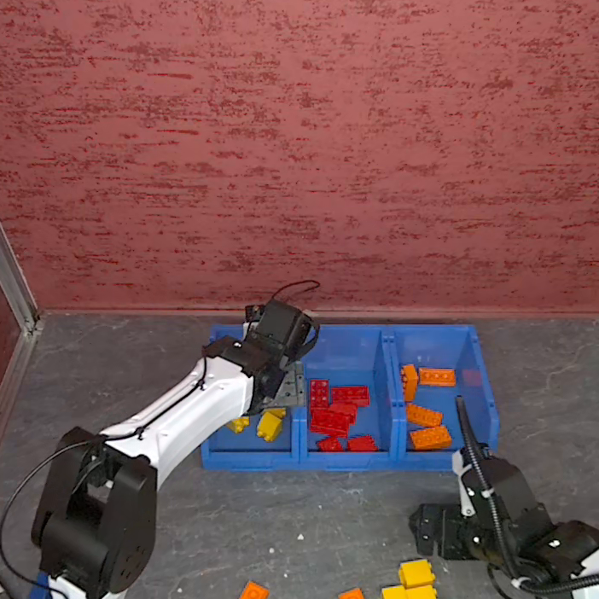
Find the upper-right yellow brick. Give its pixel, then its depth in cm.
(414, 573), 88.3 cm
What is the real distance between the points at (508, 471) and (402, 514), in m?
0.328
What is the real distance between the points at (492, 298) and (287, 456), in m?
0.568
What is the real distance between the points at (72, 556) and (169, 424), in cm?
14.2
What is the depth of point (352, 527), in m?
0.956
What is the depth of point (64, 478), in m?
0.536
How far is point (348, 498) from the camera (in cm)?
99.1
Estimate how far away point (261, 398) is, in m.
0.713
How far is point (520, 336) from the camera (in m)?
1.205
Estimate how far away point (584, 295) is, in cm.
123.5
